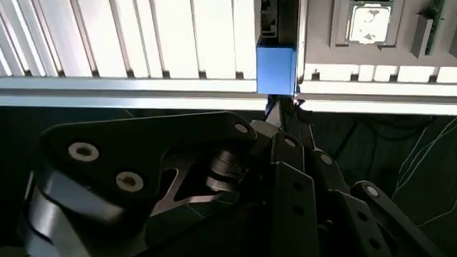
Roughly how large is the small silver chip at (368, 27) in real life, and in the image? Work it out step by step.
True span ~ 3.4 cm
Opposite edges: (367, 43), (371, 3)
Span in the image = sqrt((371 - 367)**2 + (43 - 3)**2) = 40 px
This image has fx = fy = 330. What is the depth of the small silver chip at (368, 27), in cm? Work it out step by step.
Depth = focal length * true span / span in the image = 330 * 3.4 / 40 = 28.1 cm
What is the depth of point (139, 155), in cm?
8.1
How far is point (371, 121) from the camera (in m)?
1.274
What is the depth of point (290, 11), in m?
0.161
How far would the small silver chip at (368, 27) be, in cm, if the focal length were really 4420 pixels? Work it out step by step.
Depth = focal length * true span / span in the image = 4420 * 3.4 / 40 = 375.7 cm
